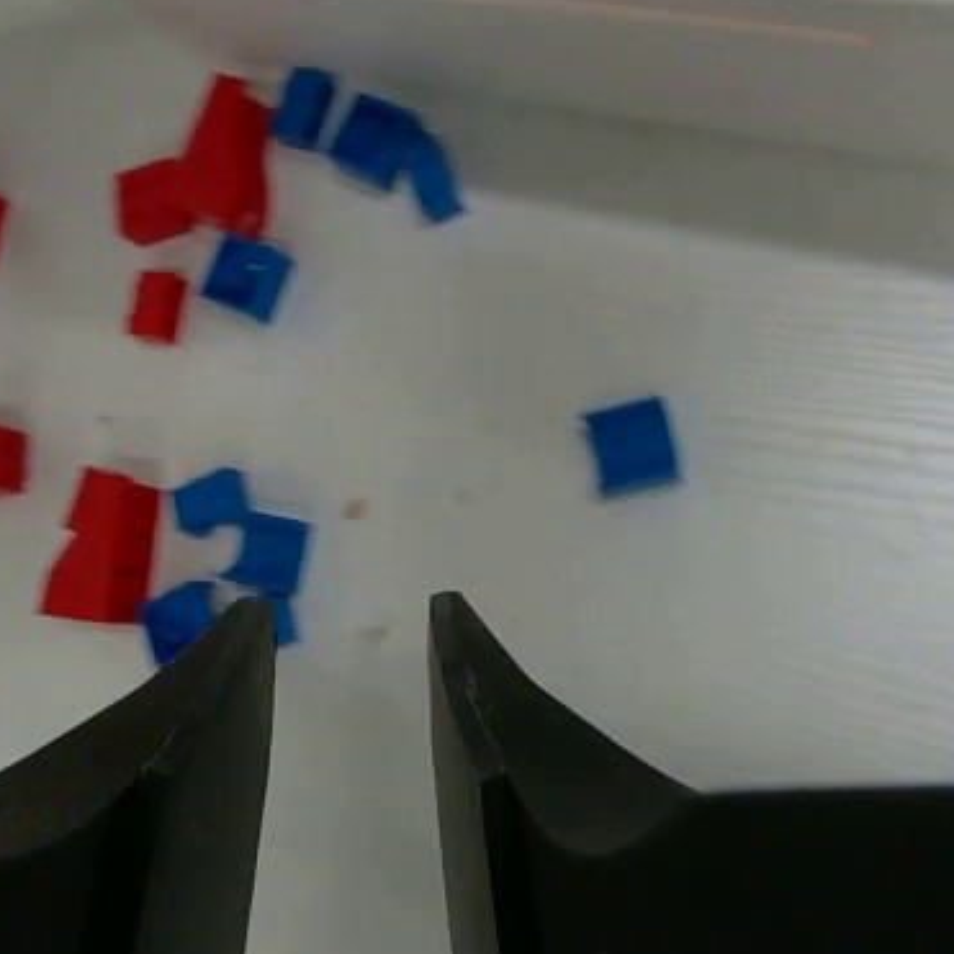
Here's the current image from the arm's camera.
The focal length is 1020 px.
Determine the left-right offset of the lone blue brick @ 631,443 from the fingertips.
right by 5.2 cm
Give the along-axis distance from the fingertip plane to the lone blue brick @ 631,443.
~4.9 cm
